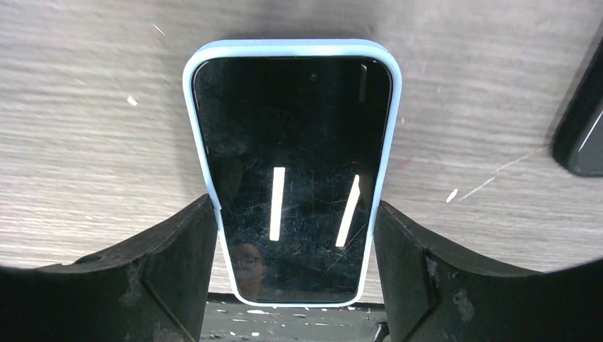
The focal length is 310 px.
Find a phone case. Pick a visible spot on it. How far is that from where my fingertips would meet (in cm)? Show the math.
Where the fingertips would meet: pixel (296, 207), depth ≈ 14.9 cm
Phone case: pixel (242, 48), depth ≈ 10.0 cm
Forward = object depth - fingertip depth = 10.0 - 14.9 = -4.9 cm
Right of the fingertips ≈ -1.7 cm
Down from the fingertips ≈ -5.7 cm
Total distance = √(forward² + right² + down²) = √((-4.9)² + (-1.7)² + (-5.7)²) = 7.7 cm
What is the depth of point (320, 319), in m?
0.220
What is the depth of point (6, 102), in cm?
12.9
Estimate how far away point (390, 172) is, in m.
0.152
